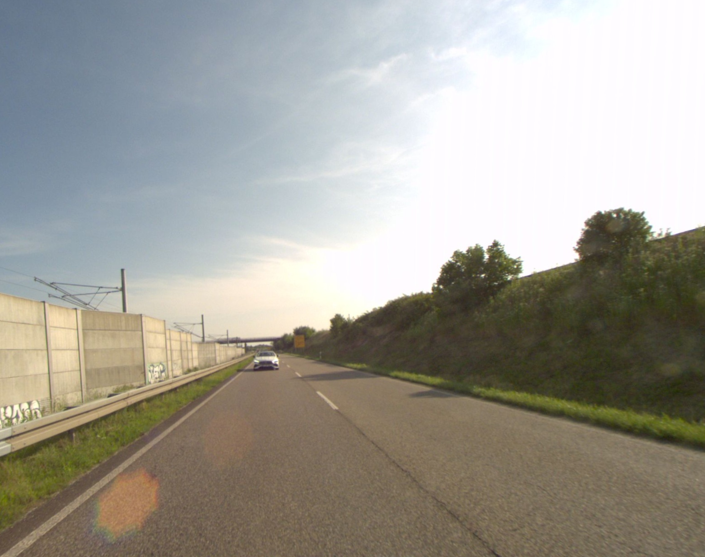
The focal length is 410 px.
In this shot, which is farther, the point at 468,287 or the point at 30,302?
the point at 468,287

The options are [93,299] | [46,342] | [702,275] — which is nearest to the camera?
[702,275]

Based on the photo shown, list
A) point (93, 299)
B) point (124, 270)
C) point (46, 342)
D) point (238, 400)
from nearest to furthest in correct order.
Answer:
point (238, 400), point (46, 342), point (93, 299), point (124, 270)

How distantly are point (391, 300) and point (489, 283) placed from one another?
21.0m

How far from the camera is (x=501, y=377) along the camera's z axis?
16618mm

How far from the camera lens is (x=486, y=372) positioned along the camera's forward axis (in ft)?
59.8

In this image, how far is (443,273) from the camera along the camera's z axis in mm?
30678

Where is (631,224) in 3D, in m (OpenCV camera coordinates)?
(11.59, -2.00, 21.49)

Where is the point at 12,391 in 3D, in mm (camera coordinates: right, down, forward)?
(-12085, 3831, 12253)

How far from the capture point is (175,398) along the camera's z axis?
12.5m

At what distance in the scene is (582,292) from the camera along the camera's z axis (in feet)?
64.3

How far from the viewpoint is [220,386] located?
17.4 m

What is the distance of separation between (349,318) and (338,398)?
194 feet

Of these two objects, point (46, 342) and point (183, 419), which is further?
point (46, 342)

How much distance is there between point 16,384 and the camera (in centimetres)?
1252

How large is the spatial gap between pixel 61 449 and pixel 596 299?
18456 millimetres

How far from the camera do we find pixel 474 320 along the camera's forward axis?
2612 centimetres

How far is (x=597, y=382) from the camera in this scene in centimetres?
1259

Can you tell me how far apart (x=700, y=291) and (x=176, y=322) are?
197 ft

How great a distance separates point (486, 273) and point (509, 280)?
1776mm

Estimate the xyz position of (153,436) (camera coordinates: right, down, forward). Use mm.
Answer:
(-3953, 3081, 7249)

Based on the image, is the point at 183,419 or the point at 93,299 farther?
the point at 93,299

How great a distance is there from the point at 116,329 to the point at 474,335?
19791 millimetres
